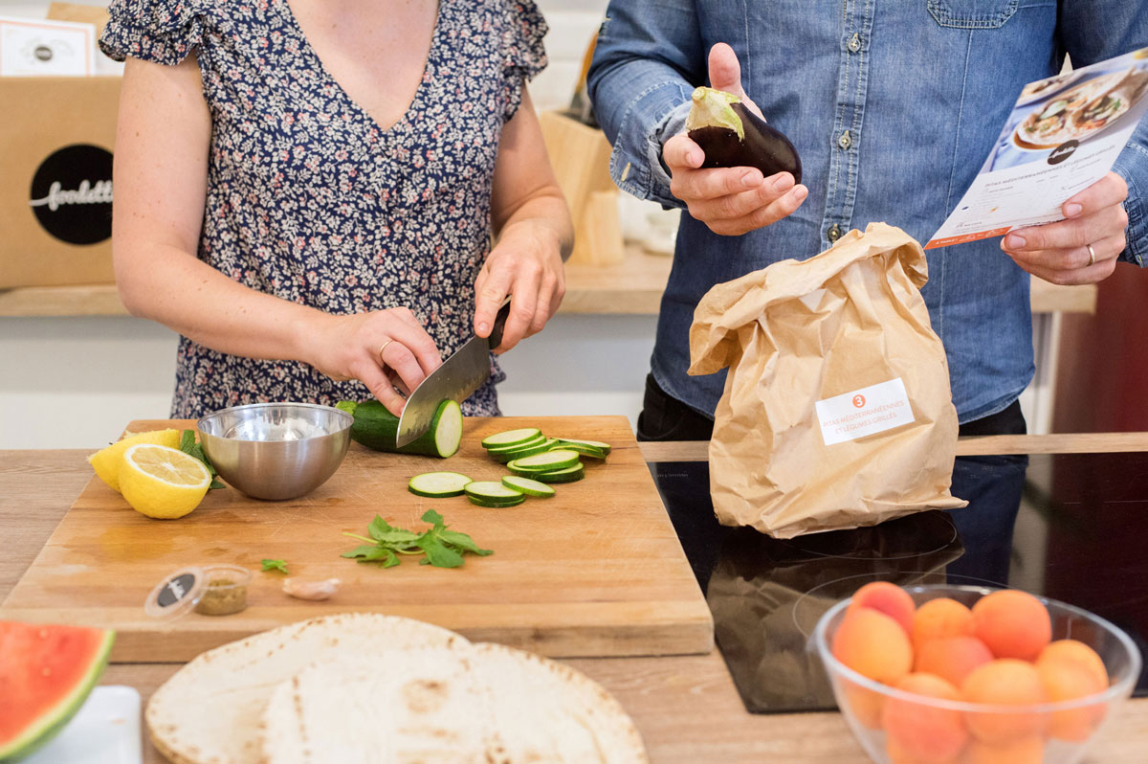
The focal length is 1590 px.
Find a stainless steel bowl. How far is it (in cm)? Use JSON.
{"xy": [275, 447], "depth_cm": 148.0}
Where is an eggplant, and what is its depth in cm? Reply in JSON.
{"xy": [739, 136], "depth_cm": 148.8}
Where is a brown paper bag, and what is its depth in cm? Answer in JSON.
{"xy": [827, 391], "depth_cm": 147.2}
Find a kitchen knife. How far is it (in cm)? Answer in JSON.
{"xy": [450, 380], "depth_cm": 167.0}
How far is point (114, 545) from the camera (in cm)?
142.4
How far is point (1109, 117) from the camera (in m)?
1.382
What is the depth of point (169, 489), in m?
1.450
